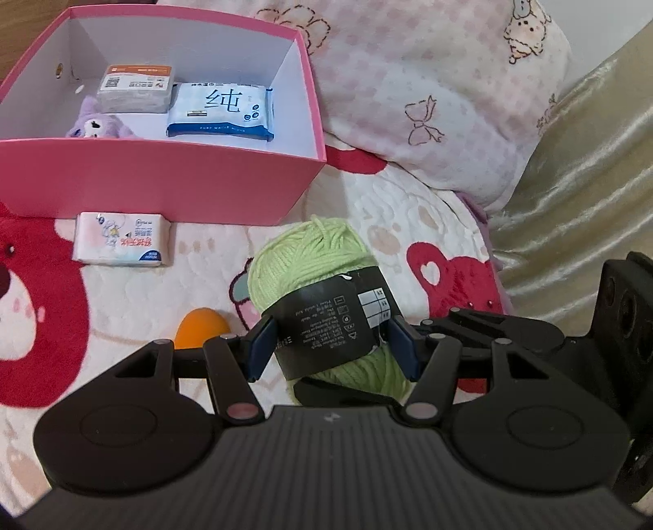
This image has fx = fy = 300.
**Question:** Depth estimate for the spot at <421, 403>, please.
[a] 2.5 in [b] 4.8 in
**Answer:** a

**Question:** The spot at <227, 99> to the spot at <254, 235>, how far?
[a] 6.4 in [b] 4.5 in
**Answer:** a

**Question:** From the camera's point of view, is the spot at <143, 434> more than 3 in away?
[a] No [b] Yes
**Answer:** a

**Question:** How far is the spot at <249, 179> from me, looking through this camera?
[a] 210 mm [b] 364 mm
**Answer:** a

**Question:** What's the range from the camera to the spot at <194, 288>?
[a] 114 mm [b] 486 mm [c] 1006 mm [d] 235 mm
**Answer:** d

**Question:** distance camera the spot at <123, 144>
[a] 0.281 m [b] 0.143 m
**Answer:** b

